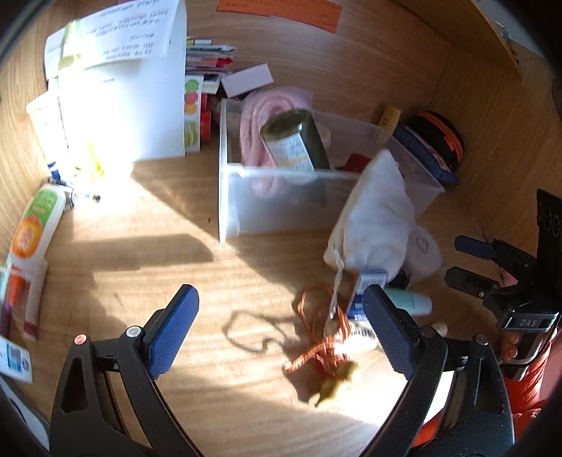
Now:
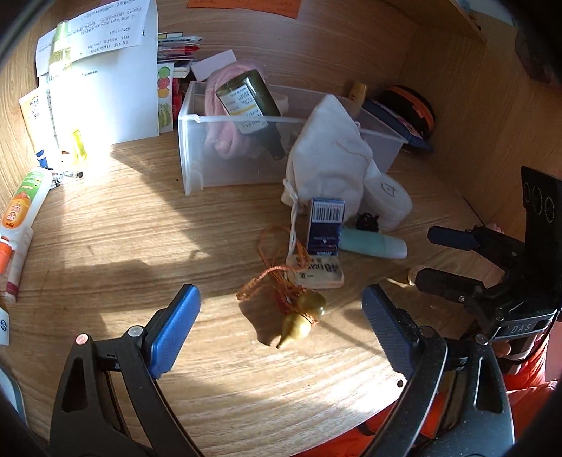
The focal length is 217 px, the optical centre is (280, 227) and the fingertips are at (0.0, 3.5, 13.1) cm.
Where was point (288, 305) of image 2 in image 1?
[328, 372]
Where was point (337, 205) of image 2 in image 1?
[380, 276]
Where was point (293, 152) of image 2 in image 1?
[344, 218]
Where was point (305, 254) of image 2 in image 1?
[346, 321]
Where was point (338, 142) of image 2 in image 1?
[387, 205]
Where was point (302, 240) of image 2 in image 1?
[343, 305]
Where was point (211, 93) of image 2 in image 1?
[249, 122]
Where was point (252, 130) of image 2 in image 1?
[300, 182]
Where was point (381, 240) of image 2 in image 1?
[411, 298]
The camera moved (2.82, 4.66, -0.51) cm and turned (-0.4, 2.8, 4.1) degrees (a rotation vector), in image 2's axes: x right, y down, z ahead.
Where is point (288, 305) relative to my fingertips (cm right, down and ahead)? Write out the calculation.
In image 1: (328, 372)
Lens distortion: too large to triangulate
Depth by eye ≈ 12.9 cm
Right of the camera ≈ 0.5 cm
Down from the camera ≈ 4.9 cm
From the fingertips = (right, down, depth) - fingertips = (0.5, 4.9, 12.9) - (0.0, 3.5, 13.1) = (0.5, 1.4, -0.2) cm
Would closing now pinch that exact spot? maybe
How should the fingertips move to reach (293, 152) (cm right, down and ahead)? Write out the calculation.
In image 1: (344, 218)
Lens distortion: small
With the camera's turn undone = (344, 218) rotated by (0.4, -2.8, -4.1) degrees = (332, 212)
Disparity in y = 212 - 152 = 60 px
Pixels from centre = 212 - 227 = -15 px
Depth = (focal length · move down - pixels from centre · move ahead) / disparity = (217 · 4.66 - (-15) · (-0.51)) / 60 = (1011.22 - 7.65) / 60 = 1003.57 / 60 = 16.7 cm
Right of the camera ≈ 1.0 cm
Down from the camera ≈ -6.0 cm
From the fingertips = (right, down, depth) - fingertips = (1.0, -6.0, 16.7) - (0.0, 3.5, 13.1) = (1.0, -9.5, 3.6) cm
Would closing now pinch that exact spot? no
